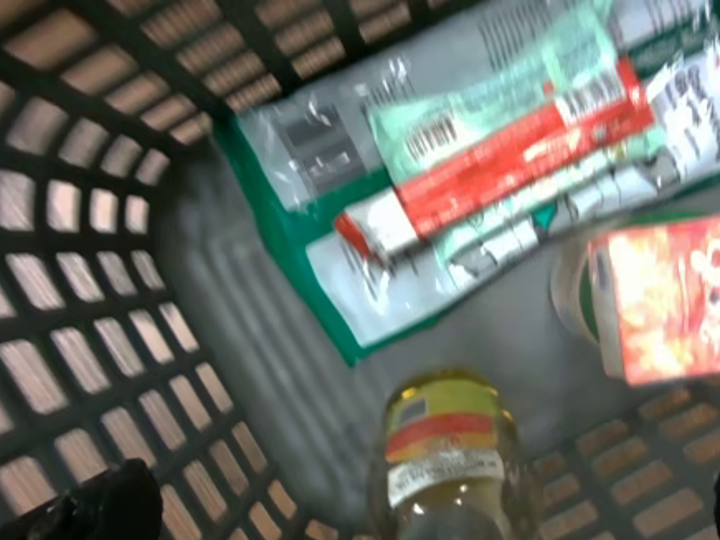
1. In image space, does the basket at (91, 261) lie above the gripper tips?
yes
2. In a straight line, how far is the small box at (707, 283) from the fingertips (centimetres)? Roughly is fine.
13
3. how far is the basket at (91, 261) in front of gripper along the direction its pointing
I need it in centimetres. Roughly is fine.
14
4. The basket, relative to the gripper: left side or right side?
left
